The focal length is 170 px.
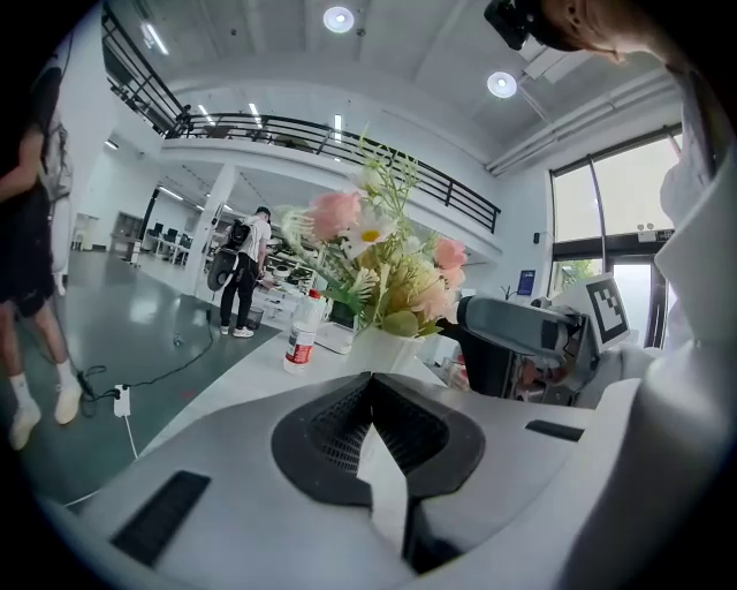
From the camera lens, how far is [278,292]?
10.541 ft

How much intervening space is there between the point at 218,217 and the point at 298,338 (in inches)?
132.63

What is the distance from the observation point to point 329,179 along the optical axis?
2525mm

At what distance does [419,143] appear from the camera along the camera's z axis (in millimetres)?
3120

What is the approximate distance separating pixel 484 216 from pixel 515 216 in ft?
2.260

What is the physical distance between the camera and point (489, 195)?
3.436 metres

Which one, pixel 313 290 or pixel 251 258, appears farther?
pixel 251 258

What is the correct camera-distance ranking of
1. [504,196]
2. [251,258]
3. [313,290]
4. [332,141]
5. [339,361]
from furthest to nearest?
[504,196] > [332,141] > [251,258] > [339,361] > [313,290]

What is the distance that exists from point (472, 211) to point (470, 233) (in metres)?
0.739

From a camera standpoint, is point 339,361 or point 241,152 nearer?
point 339,361

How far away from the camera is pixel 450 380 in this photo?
227.0 centimetres

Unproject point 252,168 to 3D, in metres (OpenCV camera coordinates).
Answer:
(-2.059, -2.137, 2.325)

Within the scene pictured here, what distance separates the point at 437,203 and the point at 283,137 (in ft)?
10.714

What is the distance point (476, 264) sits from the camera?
152.66 inches

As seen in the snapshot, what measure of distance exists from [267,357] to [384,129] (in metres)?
4.584

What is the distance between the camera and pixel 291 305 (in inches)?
128.41

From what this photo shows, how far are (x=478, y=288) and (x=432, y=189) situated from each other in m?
2.402

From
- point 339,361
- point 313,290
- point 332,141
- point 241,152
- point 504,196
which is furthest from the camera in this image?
point 504,196

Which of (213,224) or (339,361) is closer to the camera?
(339,361)

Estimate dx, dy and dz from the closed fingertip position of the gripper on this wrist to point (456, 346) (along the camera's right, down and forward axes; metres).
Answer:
(1.720, 1.065, 3.087)

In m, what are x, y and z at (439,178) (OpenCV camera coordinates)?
(1.442, -2.367, 3.136)

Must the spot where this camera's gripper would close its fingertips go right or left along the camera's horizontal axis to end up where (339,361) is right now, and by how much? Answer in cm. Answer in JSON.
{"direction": "left", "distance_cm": 12.3}

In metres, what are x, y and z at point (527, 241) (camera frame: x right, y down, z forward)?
(2.978, -0.935, 2.559)

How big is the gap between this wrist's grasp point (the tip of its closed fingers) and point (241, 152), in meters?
3.989

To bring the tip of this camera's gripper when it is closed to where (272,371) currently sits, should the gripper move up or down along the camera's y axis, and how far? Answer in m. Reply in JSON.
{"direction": "down", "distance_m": 0.161}

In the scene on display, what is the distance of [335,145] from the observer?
2.720 meters

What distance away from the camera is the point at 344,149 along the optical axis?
2.751 m
